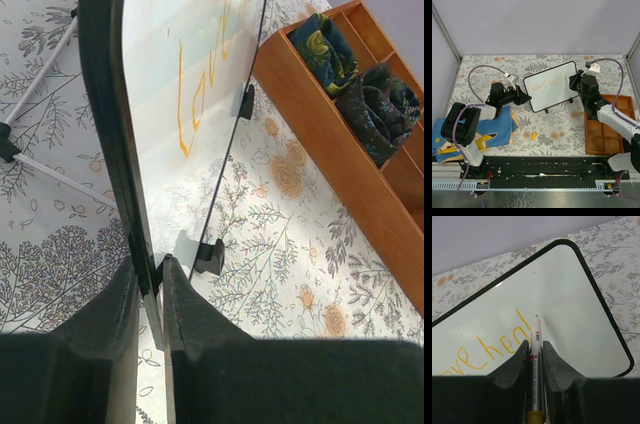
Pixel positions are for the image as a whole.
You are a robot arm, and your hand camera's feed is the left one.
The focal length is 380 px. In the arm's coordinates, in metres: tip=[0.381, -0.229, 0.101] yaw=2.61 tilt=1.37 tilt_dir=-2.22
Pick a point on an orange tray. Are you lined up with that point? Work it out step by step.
Orange tray: pixel (347, 177)
Where the gripper would land if it went straight down: (75, 309)
Offset right in the picture ~ 0.268 m
Offset up in the picture ~ 0.162 m
Picture right, in the arm's axes = (cos(yaw), sin(yaw)) = (cos(2.61), sin(2.61)) = (-0.862, 0.507)
Picture up, in the arm's axes = (-sin(yaw), cos(yaw)) = (-0.507, -0.862)
Move = offset right * picture right + offset up * picture up = 0.268 * (-0.862, 0.507) + 0.162 * (-0.507, -0.862) = (-0.313, -0.004) m
New position = tip + move = (0.381, -0.229) + (-0.313, -0.004) = (0.068, -0.233) m
Distance to move = sqrt((-0.313)**2 + (-0.004)**2) = 0.313 m
Lined up (within 0.02 m)? 0.313 >= 0.02, so no
